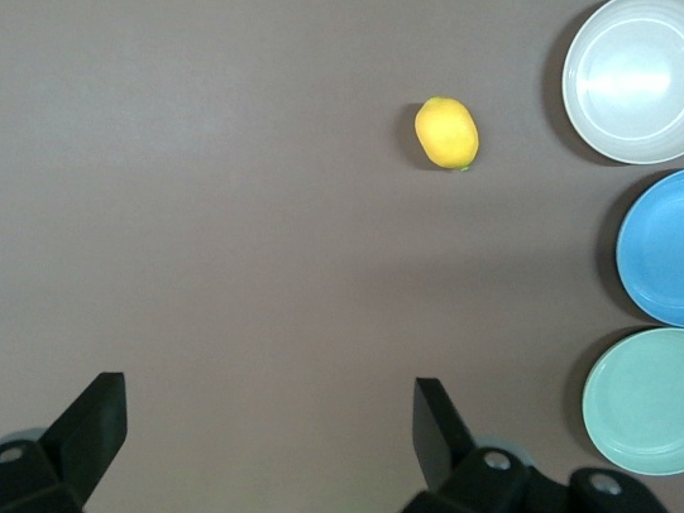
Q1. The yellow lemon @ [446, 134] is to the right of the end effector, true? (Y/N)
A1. Y

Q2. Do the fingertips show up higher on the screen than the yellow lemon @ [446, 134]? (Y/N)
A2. N.

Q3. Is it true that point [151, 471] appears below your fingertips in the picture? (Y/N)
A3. Y.

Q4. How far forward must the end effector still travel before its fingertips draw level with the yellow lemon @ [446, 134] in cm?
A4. About 38.6cm, forward only.

